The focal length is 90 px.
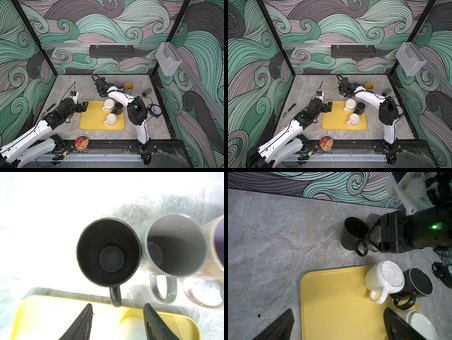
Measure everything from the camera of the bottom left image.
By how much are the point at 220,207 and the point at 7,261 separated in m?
0.556

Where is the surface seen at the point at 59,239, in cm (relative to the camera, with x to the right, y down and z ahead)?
(-12.9, -3.9, 24.4)

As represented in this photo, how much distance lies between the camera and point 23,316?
8.54 inches

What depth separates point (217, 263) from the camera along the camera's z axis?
0.106 metres

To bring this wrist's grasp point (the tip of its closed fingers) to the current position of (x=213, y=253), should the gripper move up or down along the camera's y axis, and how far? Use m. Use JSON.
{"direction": "up", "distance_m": 0.052}

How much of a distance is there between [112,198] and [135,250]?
178 millimetres

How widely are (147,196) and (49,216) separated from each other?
0.264 m

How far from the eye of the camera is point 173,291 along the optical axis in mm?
120

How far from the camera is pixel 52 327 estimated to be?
0.214 metres

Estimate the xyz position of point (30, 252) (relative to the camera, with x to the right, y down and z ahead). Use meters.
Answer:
(-0.197, -0.008, 0.243)

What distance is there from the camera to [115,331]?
20.5 cm

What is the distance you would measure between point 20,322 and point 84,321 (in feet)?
0.773

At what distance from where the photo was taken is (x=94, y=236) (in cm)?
16.0

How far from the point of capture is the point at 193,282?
21.2 centimetres

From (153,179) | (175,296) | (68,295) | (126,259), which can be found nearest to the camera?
(175,296)

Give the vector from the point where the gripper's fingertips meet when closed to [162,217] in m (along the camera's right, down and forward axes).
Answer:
(0.062, -0.097, 0.025)

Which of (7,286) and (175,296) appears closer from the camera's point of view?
(175,296)

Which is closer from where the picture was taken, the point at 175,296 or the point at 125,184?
the point at 175,296

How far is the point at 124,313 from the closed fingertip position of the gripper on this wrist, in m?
0.135

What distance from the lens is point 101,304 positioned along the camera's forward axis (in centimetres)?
21.3

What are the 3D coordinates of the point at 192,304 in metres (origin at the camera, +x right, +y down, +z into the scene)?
(0.183, 0.103, 0.206)

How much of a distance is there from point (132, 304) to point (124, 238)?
14.4 cm

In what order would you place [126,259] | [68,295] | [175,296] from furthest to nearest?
[68,295] > [126,259] > [175,296]

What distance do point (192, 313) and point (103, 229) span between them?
259 millimetres

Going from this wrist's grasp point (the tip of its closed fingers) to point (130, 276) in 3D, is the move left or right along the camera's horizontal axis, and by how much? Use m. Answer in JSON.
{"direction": "right", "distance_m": 0.020}

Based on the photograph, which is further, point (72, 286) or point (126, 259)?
point (72, 286)

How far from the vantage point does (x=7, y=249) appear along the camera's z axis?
0.811 feet
